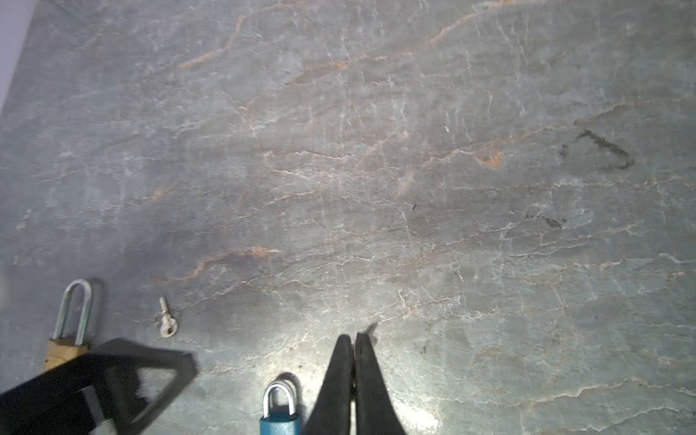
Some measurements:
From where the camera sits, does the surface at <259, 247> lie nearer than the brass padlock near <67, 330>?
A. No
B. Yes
B.
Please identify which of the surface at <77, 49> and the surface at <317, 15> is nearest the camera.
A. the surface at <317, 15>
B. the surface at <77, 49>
A.
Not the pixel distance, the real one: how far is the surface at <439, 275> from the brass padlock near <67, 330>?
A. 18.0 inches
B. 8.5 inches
A.
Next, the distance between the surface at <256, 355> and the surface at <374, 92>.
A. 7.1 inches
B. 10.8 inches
B.
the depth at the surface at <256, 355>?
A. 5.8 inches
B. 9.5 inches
B.
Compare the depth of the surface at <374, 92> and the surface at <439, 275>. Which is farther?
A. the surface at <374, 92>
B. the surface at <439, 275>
A.
